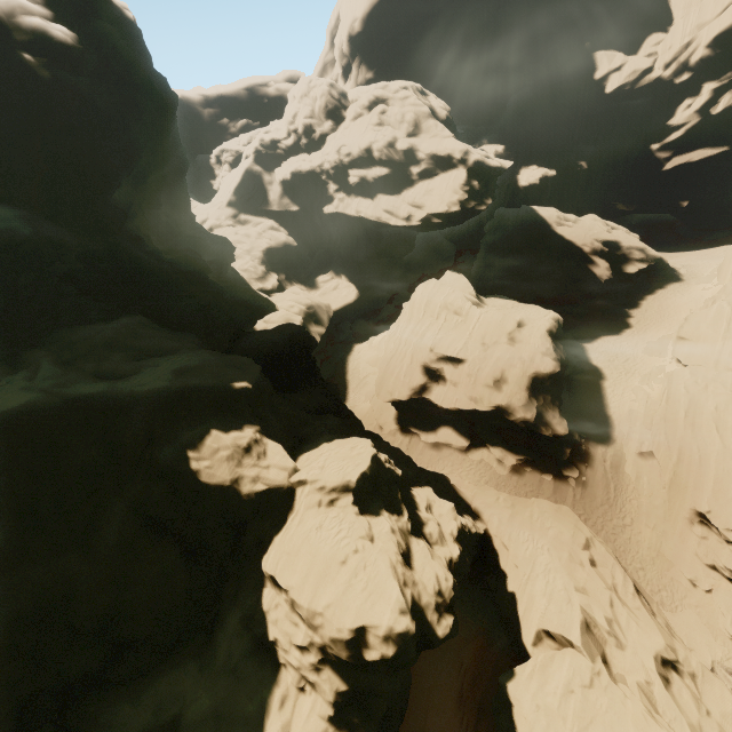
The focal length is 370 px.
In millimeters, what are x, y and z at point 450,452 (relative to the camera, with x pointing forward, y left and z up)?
(29375, -6747, -6931)

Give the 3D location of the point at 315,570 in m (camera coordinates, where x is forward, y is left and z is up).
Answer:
(13.70, 1.90, -7.64)

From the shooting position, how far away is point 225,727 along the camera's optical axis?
12.6 meters

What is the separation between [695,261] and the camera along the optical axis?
4956 centimetres

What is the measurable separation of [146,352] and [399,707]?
20.3m

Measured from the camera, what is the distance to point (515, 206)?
65.1m

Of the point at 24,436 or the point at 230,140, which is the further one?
the point at 230,140

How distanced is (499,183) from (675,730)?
70779mm

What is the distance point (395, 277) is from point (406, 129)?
18.0m

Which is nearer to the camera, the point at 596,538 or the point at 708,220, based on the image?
the point at 596,538

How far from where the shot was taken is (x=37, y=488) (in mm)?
14492

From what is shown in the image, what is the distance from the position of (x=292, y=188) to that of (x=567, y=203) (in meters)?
47.7

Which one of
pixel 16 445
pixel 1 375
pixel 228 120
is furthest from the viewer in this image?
pixel 228 120

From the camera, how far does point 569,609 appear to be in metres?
15.9

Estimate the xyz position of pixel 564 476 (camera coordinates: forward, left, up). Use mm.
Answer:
(26734, -14495, -8062)

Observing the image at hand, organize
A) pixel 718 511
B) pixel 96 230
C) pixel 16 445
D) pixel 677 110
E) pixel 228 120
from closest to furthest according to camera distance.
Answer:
pixel 16 445 → pixel 718 511 → pixel 96 230 → pixel 677 110 → pixel 228 120

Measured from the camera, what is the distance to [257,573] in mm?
15336

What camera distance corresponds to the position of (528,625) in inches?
637

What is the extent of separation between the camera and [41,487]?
14.6 metres

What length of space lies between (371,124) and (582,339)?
3690cm

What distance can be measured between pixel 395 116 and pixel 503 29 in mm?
45715

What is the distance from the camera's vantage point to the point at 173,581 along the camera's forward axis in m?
14.7

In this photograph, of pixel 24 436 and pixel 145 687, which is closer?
pixel 145 687
